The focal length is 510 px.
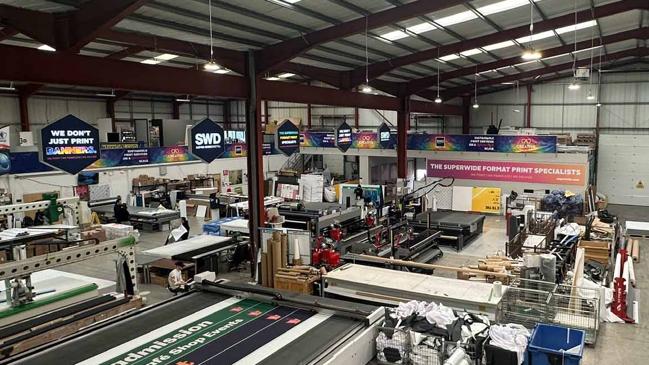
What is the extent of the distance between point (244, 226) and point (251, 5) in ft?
19.4

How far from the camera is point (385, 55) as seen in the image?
18.1 m

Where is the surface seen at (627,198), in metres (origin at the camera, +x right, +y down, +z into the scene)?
(16.20, 0.78, 24.82)

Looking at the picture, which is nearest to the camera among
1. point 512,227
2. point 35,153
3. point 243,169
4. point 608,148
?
point 512,227

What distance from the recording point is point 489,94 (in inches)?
1183

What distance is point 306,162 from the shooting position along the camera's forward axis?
32.9 meters

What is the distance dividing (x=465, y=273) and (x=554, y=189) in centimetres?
1185

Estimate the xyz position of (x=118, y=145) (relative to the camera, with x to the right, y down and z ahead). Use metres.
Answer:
(-8.22, -1.38, 23.44)

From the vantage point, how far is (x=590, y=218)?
16246mm

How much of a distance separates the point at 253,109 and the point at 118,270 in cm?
578

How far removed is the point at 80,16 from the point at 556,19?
39.9 ft

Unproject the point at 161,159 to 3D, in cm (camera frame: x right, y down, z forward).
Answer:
(-702, -89, 2498)

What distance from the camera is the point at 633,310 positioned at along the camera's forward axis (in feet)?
30.4

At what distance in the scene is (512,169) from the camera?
2075 centimetres

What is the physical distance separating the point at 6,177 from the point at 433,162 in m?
15.9

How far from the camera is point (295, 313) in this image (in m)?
8.20

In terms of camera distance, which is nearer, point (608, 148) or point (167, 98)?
point (608, 148)

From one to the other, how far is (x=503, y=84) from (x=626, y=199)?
361 inches

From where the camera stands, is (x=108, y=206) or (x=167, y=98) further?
(x=167, y=98)

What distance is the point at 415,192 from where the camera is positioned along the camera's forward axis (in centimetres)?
2053

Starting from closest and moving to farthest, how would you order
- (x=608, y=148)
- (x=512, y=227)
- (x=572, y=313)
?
(x=572, y=313) < (x=512, y=227) < (x=608, y=148)

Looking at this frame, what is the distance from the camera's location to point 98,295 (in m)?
8.95

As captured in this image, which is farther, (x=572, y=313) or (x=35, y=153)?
(x=35, y=153)
